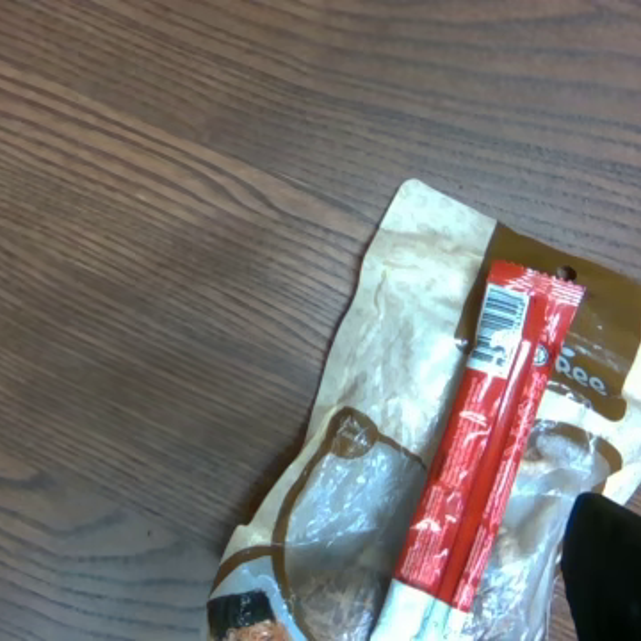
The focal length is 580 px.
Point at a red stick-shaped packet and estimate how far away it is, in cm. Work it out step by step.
Pixel: (531, 301)
Endpoints: (439, 449), (515, 475)
Size in pixels = √((515 − 439)² + (475 − 449)²) = 80 px
Physical size ≈ 2.7 cm
Depth = focal length × physical size / size in pixels = 580 × 2.7 / 80 = 19.6 cm
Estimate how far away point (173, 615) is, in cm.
25.4
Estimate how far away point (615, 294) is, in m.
0.237
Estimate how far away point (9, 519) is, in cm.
26.0
